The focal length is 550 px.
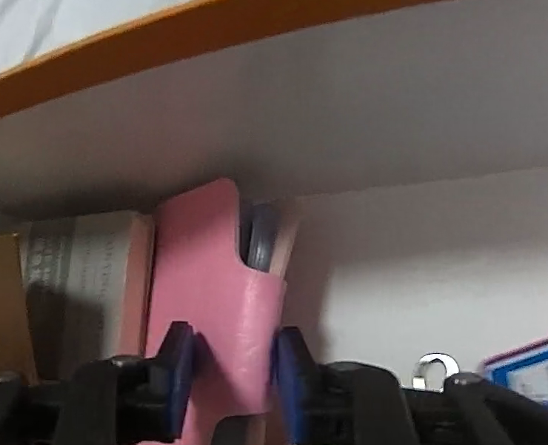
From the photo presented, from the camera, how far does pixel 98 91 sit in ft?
0.437

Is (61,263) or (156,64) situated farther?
(61,263)

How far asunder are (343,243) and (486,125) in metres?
0.073

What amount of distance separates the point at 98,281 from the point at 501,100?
0.484ft

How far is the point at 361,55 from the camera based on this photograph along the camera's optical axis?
11.9 centimetres

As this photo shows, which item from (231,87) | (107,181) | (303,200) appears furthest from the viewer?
(303,200)

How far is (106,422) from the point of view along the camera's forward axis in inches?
2.90

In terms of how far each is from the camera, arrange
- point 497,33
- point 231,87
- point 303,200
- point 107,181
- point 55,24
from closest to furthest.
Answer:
point 497,33, point 231,87, point 107,181, point 303,200, point 55,24

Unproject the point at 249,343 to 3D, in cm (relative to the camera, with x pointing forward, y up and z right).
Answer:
(14.6, -3.3, -0.6)

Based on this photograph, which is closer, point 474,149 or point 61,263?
point 474,149

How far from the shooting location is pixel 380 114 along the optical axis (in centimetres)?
14.6

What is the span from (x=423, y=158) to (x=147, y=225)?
0.102 m

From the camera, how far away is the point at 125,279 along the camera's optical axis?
191mm

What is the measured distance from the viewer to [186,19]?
0.108 metres

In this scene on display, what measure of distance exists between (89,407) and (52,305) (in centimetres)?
13.4

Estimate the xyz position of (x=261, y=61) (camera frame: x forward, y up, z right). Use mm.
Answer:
(122, 37, -3)

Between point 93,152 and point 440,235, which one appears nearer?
point 93,152

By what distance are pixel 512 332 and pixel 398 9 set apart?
0.387 ft

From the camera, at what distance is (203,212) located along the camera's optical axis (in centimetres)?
18.7

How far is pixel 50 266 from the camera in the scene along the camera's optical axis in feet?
0.670

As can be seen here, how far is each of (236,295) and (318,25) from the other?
7.6cm

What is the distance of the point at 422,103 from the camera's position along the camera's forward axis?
5.48 inches

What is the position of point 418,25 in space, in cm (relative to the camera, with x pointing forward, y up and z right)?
(10.8, 4.1, 3.1)
